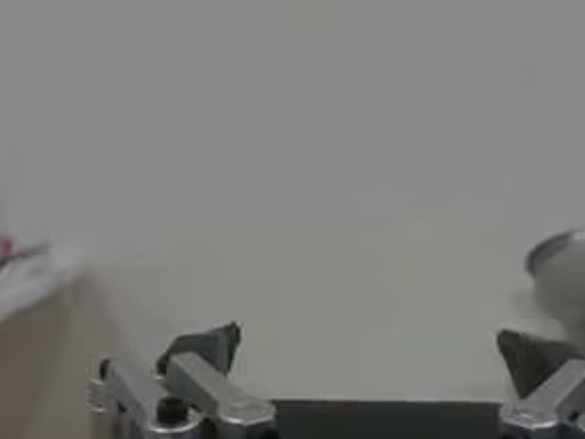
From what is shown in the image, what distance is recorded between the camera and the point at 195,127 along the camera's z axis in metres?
0.747

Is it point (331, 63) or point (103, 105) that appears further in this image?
point (103, 105)

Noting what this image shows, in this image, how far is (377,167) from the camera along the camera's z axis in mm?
718

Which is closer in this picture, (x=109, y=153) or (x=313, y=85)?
(x=313, y=85)

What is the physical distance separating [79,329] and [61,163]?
7.71 inches

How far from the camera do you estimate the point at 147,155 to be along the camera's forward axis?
29.99 inches

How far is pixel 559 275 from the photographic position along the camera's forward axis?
419 millimetres

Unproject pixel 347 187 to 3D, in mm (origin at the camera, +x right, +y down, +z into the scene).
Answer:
(62, -36, 727)

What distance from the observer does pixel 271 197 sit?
0.743 m

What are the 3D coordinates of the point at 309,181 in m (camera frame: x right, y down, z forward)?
(0.020, -0.043, 0.733)

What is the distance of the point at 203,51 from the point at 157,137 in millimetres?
110

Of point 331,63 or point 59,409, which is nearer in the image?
point 331,63

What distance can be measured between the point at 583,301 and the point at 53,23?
0.652m

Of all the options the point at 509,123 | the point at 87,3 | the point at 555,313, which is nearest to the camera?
the point at 555,313

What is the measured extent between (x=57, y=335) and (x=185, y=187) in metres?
0.238

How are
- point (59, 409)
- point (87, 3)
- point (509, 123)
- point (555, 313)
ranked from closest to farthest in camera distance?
point (555, 313) → point (509, 123) → point (87, 3) → point (59, 409)

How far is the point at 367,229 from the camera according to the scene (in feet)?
2.395

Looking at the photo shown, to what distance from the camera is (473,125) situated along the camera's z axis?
2.271 ft

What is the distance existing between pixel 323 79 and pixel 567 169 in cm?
28.1

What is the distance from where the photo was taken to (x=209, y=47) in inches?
28.77

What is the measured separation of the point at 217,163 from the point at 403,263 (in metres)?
0.236

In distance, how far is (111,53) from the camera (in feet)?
2.469

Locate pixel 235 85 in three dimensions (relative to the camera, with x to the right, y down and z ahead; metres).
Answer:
(-0.062, -0.150, 0.732)
